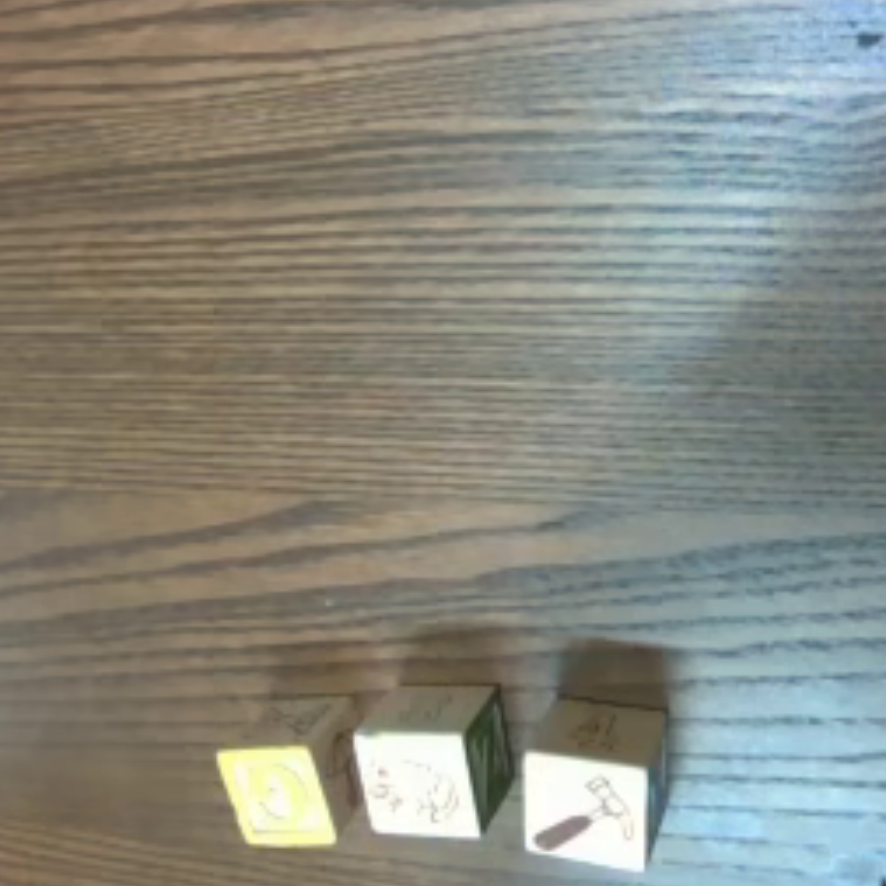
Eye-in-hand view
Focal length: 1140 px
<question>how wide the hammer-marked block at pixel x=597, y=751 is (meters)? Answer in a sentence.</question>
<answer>From the image, the width of the hammer-marked block at pixel x=597, y=751 is estimated at 0.032 meters.</answer>
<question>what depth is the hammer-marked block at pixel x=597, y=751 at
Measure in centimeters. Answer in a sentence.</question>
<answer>In camera coordinates, the hammer-marked block at pixel x=597, y=751 has a depth of 27.4 centimeters.</answer>
